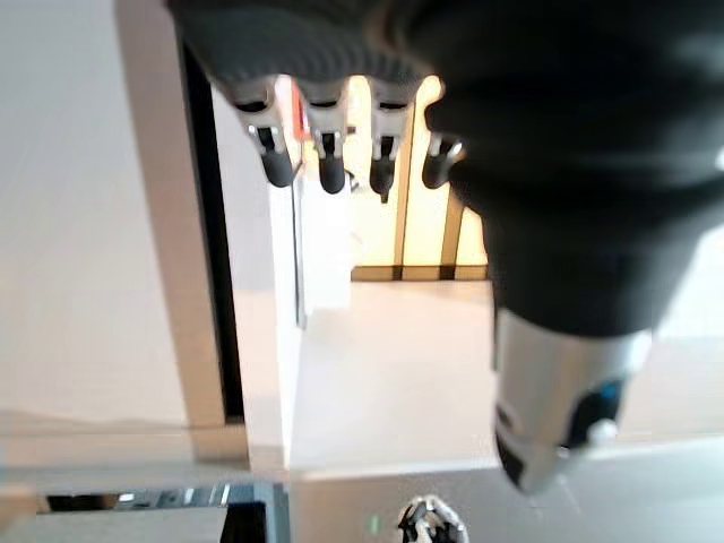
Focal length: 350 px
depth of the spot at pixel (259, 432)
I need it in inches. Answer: The depth is 15.1 inches.
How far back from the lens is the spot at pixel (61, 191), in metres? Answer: The spot at pixel (61, 191) sits about 0.307 metres away.
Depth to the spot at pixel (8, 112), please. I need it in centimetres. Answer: The camera is 28.2 centimetres from the spot at pixel (8, 112).
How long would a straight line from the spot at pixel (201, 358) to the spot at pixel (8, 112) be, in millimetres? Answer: It comes to 260 millimetres.
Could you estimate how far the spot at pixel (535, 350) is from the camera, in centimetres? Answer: 7.0 centimetres from the camera.
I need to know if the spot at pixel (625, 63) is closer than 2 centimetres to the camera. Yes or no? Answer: no
